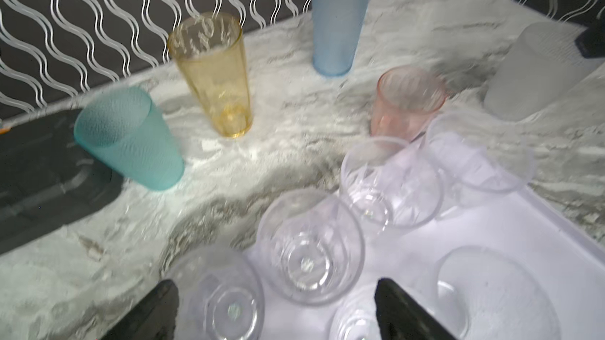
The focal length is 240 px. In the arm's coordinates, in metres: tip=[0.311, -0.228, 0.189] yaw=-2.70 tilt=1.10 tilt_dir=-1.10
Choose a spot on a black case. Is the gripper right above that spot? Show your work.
Black case: at (20, 182)
Where the gripper would land: (290, 323)
Gap right in the picture ≈ -0.298 m
Gap up in the picture ≈ 0.124 m
Picture right, in the arm's axes = (cos(yaw), sin(yaw)) = (cos(-2.70), sin(-2.70)) = (-0.904, -0.427)
Picture up, in the arm's axes = (-sin(yaw), cos(yaw)) = (0.427, -0.904)
Move = gap right × picture right + gap up × picture up = -0.298 × (-0.904, -0.427) + 0.124 × (0.427, -0.904) = (0.322, 0.015) m
Goal = tip + move = (0.311, -0.228) + (0.322, 0.015) = (0.633, -0.213) m
Length of the move = √(0.322² + 0.015²) = 0.322 m
Lined up (within 0.02 m)? 0.322 ≥ 0.02, so no
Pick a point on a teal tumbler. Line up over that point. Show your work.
Teal tumbler: at (105, 125)
Where the gripper would land: (290, 323)
Gap right in the picture ≈ -0.200 m
Gap up in the picture ≈ 0.173 m
Picture right, in the arm's axes = (cos(yaw), sin(yaw)) = (cos(-2.70), sin(-2.70)) = (-0.904, -0.427)
Picture up, in the arm's axes = (-sin(yaw), cos(yaw)) = (0.427, -0.904)
Move = gap right × picture right + gap up × picture up = -0.200 × (-0.904, -0.427) + 0.173 × (0.427, -0.904) = (0.255, -0.071) m
Goal = tip + move = (0.311, -0.228) + (0.255, -0.071) = (0.566, -0.299) m
Length of the move = √(0.255² + (-0.071)²) = 0.265 m
Already lined up (within 0.02 m)? 0.265 ≥ 0.02, so no
